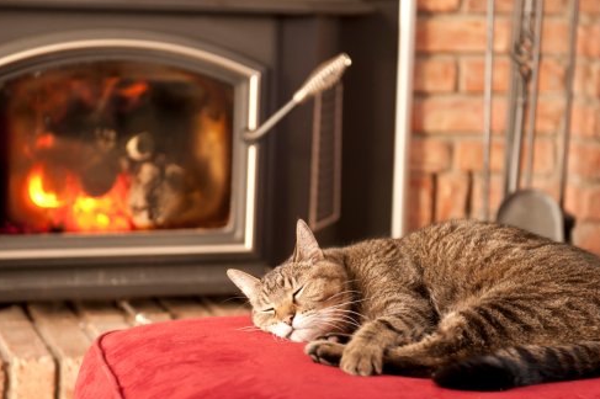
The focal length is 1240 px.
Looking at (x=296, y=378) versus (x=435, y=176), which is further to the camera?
(x=435, y=176)

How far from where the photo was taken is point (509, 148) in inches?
105

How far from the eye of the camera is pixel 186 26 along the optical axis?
2463mm

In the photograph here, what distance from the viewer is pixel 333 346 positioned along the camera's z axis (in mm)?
1655

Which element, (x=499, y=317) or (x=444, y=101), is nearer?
(x=499, y=317)

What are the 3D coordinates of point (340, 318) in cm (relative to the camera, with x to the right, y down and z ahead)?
(6, 18, 183)

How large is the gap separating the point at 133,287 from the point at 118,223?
14 cm

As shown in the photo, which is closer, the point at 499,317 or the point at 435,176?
the point at 499,317

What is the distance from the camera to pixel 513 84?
267cm

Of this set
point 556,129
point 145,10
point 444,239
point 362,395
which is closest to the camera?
point 362,395

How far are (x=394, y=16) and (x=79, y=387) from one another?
1269 millimetres

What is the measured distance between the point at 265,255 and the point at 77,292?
395mm

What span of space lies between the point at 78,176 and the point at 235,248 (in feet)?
1.15

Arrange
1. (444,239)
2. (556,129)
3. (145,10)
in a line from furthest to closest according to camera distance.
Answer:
(556,129) → (145,10) → (444,239)

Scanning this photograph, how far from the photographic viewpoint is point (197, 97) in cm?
254

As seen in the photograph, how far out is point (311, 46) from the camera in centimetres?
255

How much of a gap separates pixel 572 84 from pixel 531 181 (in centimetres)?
24

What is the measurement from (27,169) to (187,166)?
32cm

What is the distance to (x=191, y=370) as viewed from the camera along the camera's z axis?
157 cm

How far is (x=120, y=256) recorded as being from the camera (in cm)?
249

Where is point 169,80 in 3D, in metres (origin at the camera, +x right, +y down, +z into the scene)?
(-0.26, -0.24, 2.52)

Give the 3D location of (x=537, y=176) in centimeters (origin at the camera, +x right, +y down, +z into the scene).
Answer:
(55, -5, 287)

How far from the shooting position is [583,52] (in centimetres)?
281
